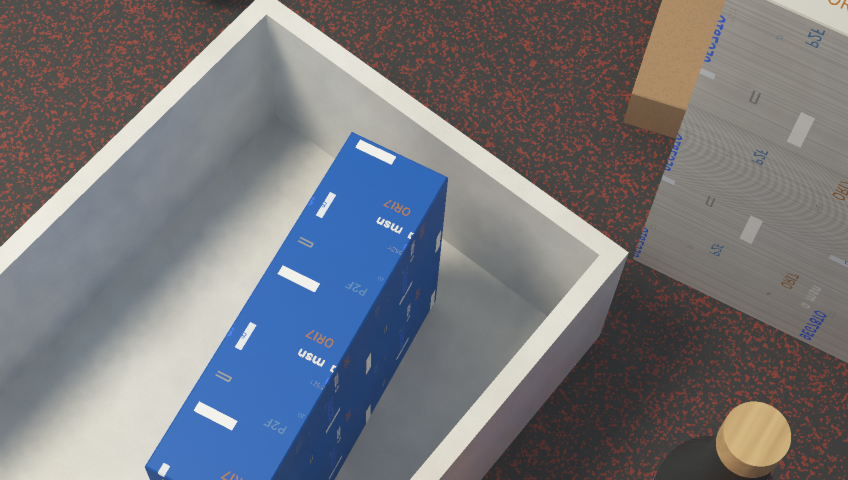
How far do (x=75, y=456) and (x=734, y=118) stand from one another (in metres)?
0.420

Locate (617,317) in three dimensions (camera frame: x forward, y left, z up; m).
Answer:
(0.990, -0.118, -0.047)

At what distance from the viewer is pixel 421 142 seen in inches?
36.26

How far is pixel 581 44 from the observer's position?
1.073 m

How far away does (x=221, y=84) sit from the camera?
37.06 inches

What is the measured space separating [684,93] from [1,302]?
43.2 cm

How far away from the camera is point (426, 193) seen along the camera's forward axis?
83.6 cm

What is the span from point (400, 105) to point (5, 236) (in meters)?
0.270

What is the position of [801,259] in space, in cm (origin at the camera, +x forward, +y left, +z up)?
(90.7, -21.0, -1.1)

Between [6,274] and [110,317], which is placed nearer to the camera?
[6,274]

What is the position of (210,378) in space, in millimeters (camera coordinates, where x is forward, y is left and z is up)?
(789, 104, -67)

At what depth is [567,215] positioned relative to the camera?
88.4 cm

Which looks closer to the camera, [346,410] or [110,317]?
[346,410]

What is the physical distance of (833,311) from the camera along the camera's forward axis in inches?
36.93

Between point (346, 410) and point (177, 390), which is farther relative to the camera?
point (177, 390)

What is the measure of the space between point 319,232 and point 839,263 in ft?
0.947

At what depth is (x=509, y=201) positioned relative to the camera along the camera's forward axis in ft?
2.956

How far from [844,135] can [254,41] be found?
345 mm

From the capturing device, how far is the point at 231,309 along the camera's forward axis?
0.981 meters

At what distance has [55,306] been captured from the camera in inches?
37.02

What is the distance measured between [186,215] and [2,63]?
16.6 centimetres
